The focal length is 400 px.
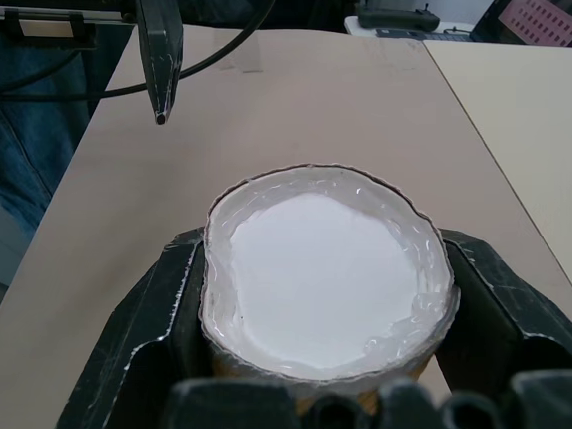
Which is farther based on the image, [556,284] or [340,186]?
[556,284]

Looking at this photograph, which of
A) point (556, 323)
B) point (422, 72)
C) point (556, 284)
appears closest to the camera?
point (556, 323)

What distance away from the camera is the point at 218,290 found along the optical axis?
0.250 feet

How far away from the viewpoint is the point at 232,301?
0.075m

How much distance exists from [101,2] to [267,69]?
0.312 metres

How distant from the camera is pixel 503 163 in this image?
0.383m

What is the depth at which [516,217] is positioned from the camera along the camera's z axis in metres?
0.333

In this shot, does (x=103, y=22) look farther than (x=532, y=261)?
No

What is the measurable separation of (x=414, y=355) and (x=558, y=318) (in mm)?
23

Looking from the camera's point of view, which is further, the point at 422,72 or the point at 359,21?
the point at 359,21

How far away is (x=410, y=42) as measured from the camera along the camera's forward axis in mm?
571

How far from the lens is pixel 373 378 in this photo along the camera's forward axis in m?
0.064

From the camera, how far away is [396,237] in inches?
3.42

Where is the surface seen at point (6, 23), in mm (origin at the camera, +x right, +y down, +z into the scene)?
(-114, -78, 163)

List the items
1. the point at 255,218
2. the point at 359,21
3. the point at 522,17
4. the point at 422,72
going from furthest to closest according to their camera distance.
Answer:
the point at 359,21 → the point at 522,17 → the point at 422,72 → the point at 255,218

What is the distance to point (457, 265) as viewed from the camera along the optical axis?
76 mm

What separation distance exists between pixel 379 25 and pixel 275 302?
1.100 meters

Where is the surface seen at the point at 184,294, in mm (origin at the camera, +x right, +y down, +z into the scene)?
(-17, 14, 67)

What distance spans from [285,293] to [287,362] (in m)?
0.015

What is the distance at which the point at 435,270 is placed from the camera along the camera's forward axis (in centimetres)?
7.7

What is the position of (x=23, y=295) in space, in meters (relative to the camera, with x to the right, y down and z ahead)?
(-0.164, 0.051, 0.247)

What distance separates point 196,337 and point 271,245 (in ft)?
0.088
